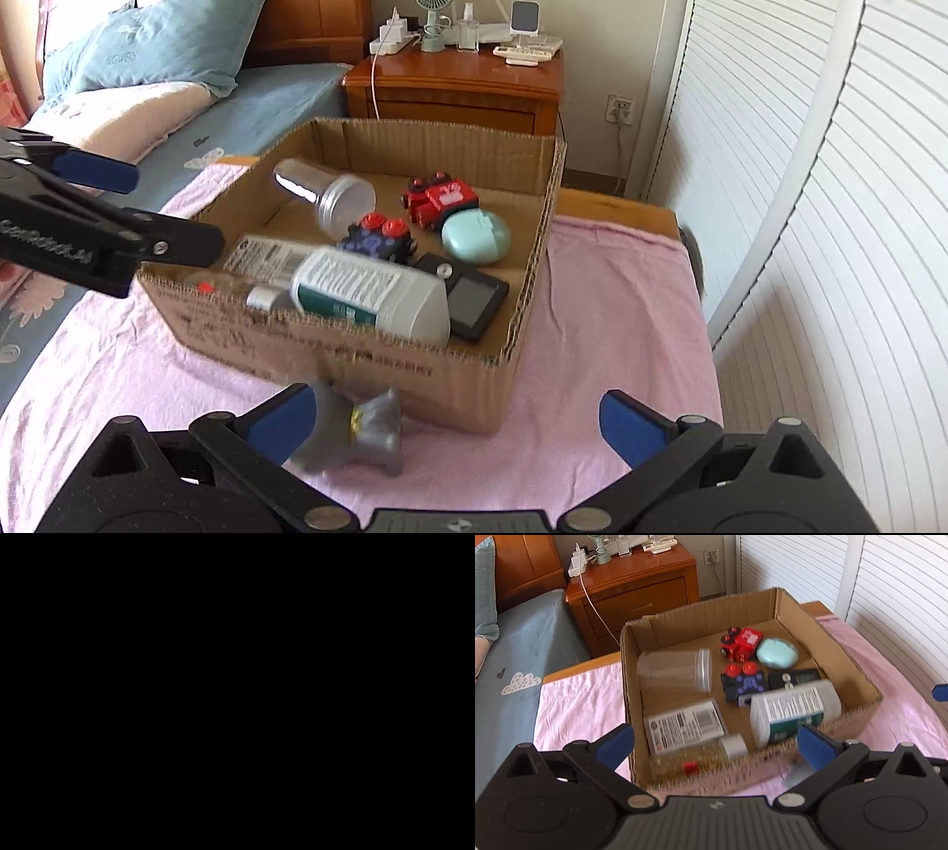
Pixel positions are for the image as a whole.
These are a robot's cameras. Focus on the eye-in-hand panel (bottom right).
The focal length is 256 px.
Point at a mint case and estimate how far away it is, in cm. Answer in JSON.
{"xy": [777, 652], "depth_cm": 33.5}
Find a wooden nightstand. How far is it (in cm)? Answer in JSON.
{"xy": [637, 586], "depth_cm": 83.1}
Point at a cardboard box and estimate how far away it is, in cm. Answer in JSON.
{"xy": [787, 614], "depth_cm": 38.8}
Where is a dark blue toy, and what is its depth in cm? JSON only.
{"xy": [745, 684], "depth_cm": 29.1}
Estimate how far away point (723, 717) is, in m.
0.30
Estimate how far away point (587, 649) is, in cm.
92.5
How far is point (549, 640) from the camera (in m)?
0.62
